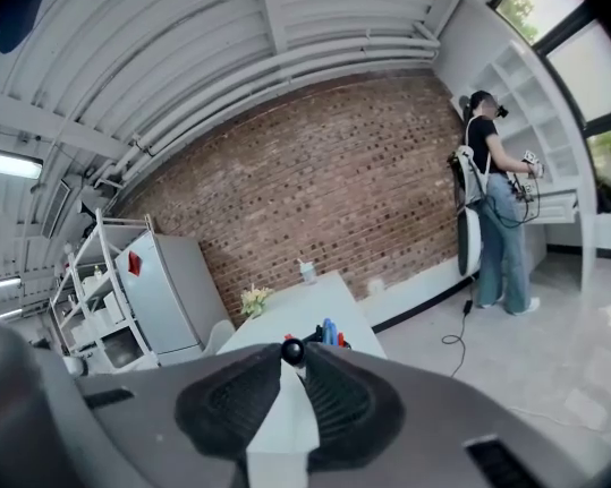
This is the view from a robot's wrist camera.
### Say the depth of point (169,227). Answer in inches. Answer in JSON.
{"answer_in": 61.4}

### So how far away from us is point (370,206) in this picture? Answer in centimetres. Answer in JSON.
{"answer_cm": 150.0}

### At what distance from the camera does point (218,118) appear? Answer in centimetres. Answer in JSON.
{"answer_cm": 139.4}

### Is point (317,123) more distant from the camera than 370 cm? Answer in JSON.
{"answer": false}

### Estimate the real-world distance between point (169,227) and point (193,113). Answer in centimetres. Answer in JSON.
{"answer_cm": 119.4}

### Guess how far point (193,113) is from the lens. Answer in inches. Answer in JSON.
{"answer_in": 48.6}

